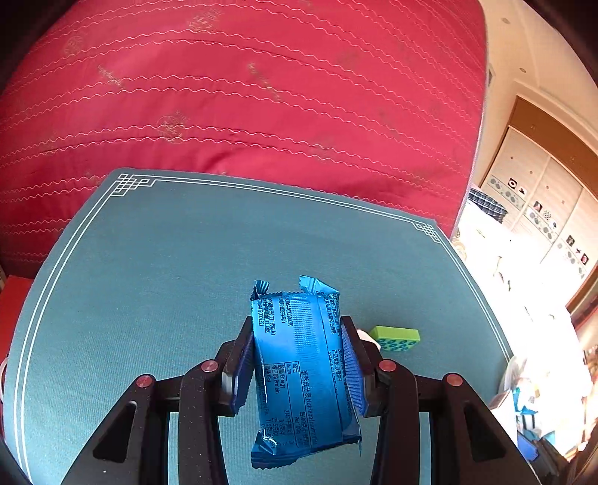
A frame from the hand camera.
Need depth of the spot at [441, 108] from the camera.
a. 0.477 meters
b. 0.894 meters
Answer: a
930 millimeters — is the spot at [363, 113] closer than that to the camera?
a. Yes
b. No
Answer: a
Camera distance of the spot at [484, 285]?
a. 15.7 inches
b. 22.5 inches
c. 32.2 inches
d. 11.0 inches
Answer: c
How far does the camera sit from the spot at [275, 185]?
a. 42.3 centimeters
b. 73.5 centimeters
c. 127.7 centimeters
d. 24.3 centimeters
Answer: a
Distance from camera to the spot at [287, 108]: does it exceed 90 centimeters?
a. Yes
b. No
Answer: b
